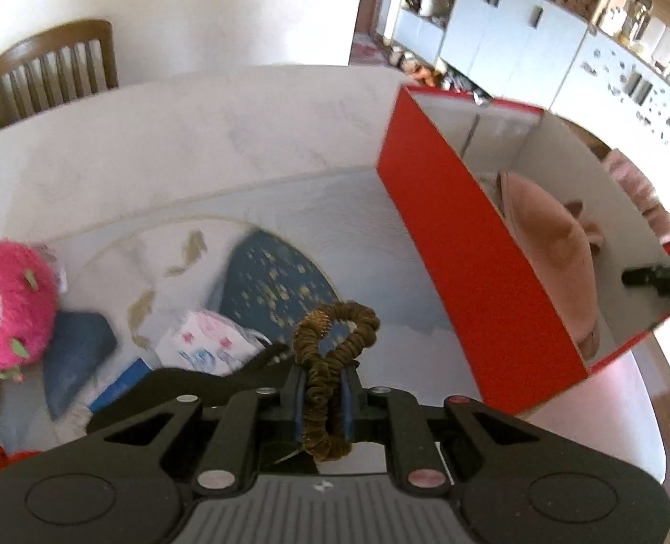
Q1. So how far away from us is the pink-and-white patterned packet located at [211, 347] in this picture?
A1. The pink-and-white patterned packet located at [211, 347] sits about 235 mm away.

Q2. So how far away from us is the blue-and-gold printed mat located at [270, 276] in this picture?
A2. The blue-and-gold printed mat located at [270, 276] sits about 283 mm away.

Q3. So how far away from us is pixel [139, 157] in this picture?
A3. Pixel [139, 157] sits about 343 mm away.

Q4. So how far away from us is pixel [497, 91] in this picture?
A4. Pixel [497, 91] sits about 1925 mm away.

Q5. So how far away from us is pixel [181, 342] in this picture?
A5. Pixel [181, 342] sits about 234 mm away.

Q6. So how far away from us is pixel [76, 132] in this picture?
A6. Pixel [76, 132] sits about 361 mm away.

